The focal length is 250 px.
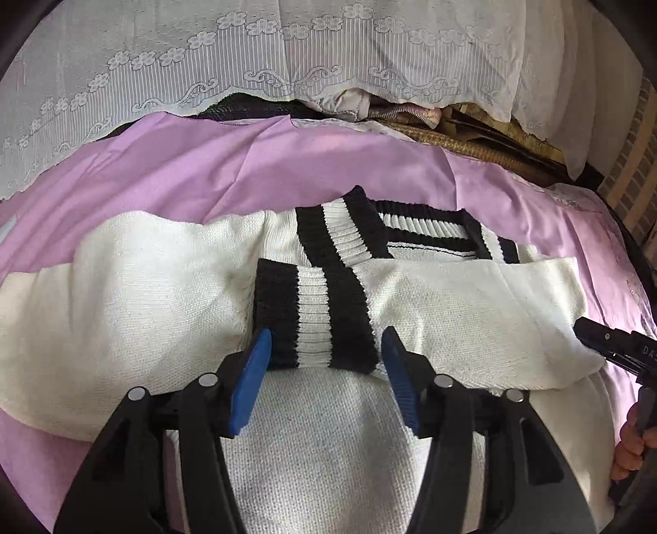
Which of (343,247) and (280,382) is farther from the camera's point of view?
(343,247)

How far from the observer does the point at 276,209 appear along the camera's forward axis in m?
0.22

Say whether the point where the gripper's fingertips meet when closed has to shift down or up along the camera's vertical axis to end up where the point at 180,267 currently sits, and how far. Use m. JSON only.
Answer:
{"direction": "up", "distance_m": 0.037}

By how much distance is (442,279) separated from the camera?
166 millimetres

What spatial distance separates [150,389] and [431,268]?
19.3cm

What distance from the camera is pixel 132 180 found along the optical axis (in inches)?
7.95

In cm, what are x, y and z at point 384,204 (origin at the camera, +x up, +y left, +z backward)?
(6.5, -5.8, -23.8)

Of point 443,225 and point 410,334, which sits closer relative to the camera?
point 410,334

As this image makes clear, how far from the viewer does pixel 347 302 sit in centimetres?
14.1

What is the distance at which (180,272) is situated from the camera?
0.462 ft

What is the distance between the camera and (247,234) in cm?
18.0

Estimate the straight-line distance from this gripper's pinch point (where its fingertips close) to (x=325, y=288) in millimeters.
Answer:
29

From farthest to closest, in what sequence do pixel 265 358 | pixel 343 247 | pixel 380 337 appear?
pixel 343 247
pixel 380 337
pixel 265 358

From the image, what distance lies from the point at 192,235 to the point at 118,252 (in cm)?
5.9

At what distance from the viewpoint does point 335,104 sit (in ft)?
1.29

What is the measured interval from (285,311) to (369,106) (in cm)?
46.3

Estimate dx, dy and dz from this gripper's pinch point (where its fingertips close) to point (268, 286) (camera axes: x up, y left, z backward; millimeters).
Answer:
(26, 31, -7)

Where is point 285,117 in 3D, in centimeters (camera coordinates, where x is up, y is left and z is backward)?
(21.3, 5.7, -30.3)

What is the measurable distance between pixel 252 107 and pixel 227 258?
0.38 metres

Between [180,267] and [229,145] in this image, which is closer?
[180,267]

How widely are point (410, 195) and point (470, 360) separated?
0.623ft

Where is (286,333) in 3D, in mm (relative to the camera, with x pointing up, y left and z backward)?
(-32, 20, -124)

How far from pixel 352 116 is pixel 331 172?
24.6 cm

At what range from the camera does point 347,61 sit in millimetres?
331

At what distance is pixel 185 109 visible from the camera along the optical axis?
339 mm

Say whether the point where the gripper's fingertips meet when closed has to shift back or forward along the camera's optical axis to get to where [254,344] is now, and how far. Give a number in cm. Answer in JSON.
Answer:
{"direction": "back", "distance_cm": 3.1}

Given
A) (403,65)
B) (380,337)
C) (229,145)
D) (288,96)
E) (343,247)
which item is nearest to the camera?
(380,337)
